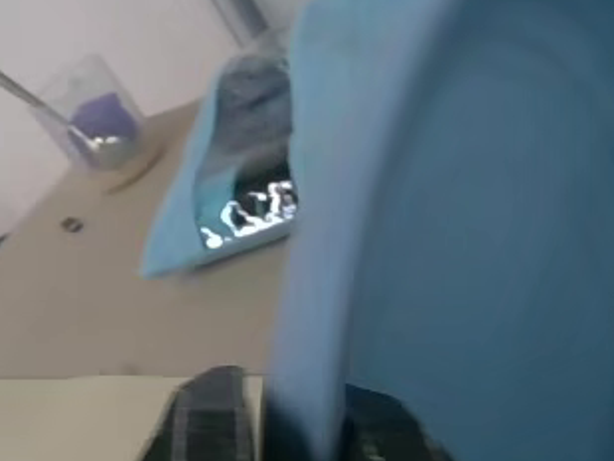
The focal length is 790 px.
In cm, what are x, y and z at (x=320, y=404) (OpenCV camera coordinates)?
(0.1, 1.7, 7.6)

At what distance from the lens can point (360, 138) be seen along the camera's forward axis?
8.5cm

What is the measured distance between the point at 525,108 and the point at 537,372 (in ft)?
0.152

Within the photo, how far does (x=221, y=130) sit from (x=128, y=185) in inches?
7.27

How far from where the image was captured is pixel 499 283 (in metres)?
0.137

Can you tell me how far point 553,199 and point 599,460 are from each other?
51mm

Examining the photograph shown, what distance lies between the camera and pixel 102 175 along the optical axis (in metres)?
0.780

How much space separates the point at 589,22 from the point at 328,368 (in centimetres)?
9.8

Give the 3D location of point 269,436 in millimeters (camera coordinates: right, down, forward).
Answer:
(-4, 21, 78)

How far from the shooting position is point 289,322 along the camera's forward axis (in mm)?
82

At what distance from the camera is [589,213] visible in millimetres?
158

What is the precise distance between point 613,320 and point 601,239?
17mm

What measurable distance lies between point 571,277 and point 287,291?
3.43 inches

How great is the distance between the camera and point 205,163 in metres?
0.562

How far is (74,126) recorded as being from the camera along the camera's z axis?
0.768 metres

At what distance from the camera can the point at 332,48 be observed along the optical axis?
1.896 feet

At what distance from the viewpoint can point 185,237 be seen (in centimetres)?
54.6

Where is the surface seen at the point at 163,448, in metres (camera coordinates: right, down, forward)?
(-0.013, 0.020, 0.071)
